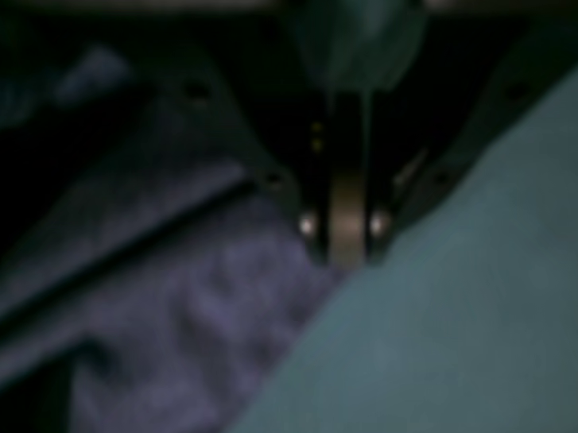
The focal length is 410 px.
1. Can you tell how far point (x=122, y=423) is from the camera, in centimetres? Format: JSON
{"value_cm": 16.4}
2. Estimate the camera's range to point (x=432, y=417). Answer in centimetres. Format: JSON
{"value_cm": 16.0}
3. From where this photo was taken, how far away is point (x=563, y=233), in centimetres? Format: JSON
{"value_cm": 15.2}
4. How far off is point (x=223, y=392) from point (x=563, y=233), in centimetres? Format: JSON
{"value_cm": 14.6}
5. What is the depth value of point (x=385, y=405), in centimetres? Format: JSON
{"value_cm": 16.3}
